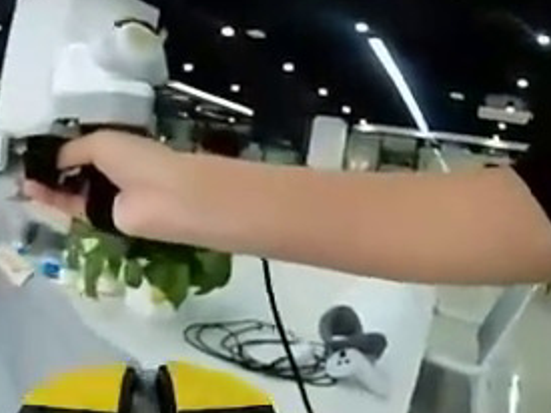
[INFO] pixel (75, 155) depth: 0.24 metres
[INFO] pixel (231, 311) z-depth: 1.03 metres
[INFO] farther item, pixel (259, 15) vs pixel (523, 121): pixel (523, 121)
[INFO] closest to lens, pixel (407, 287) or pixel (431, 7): pixel (407, 287)
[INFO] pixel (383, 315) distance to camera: 1.21 metres
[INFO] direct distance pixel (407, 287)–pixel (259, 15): 3.42 metres
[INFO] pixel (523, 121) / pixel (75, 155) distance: 6.55 metres
